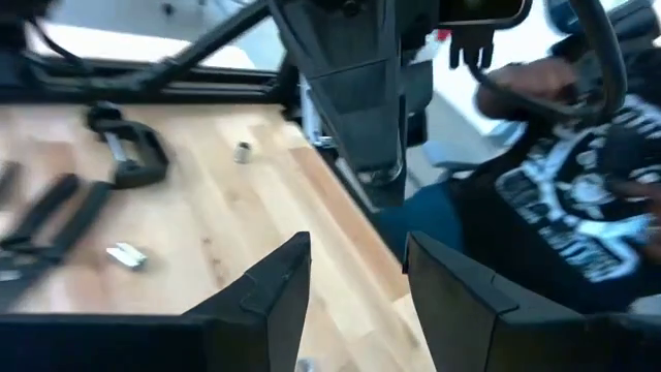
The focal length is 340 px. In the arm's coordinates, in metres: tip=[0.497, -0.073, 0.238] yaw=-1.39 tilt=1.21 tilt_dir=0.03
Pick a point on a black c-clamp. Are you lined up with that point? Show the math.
Black c-clamp: at (131, 148)
Spot straight below the gripper: below the picture
Gap right in the picture ~ -0.174 m
Gap up in the picture ~ 0.239 m
Picture right, in the arm's axes = (cos(yaw), sin(yaw)) = (cos(-1.39), sin(-1.39)) = (0.180, -0.984)
Picture up, in the arm's axes = (-sin(yaw), cos(yaw)) = (0.984, 0.180)
Move = gap right * picture right + gap up * picture up = -0.174 * (0.180, -0.984) + 0.239 * (0.984, 0.180) = (0.204, 0.214) m
New position = tip + move = (0.497, -0.073) + (0.204, 0.214) = (0.701, 0.141) m
Distance to move = sqrt(0.204**2 + 0.214**2) = 0.296 m
Lined up (within 0.02 m)? 0.296 >= 0.02, so no
